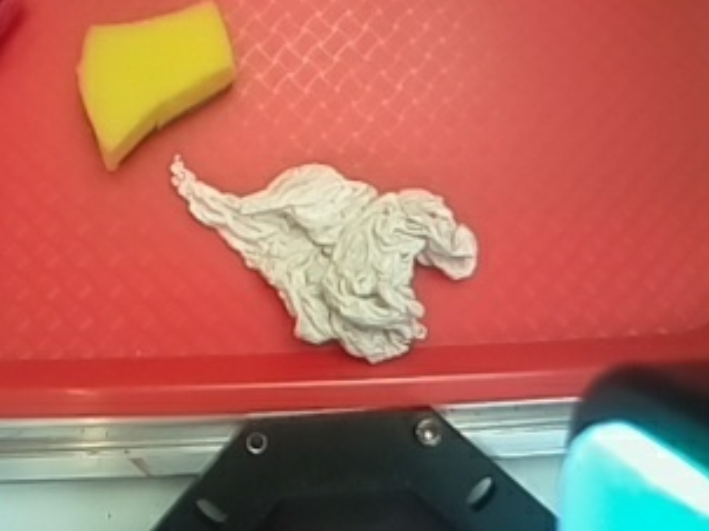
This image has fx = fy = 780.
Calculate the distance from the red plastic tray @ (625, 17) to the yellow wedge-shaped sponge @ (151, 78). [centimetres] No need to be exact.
around 18 centimetres
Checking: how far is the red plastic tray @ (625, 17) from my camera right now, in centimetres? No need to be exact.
around 30 centimetres
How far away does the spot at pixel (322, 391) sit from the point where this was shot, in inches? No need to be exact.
around 11 inches
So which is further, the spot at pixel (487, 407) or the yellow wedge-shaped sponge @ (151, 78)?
the spot at pixel (487, 407)
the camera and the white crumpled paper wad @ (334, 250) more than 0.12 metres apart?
yes
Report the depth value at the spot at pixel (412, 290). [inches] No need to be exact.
around 11 inches
